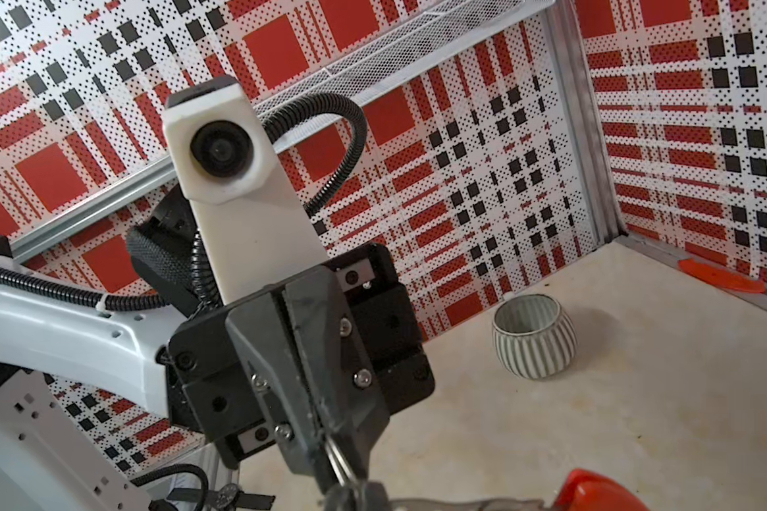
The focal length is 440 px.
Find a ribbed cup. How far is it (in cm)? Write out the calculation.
Pixel: (534, 334)
Opposite edges: (520, 295), (547, 376)
Span in the image = √((547 - 520)² + (376 - 295)²) = 85 px
Real span ≈ 10.6 cm
Depth = focal length · real span / span in the image = 440 · 10.6 / 85 = 54.9 cm
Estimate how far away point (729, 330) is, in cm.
51.2
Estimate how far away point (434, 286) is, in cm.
80.0
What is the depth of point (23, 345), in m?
0.320
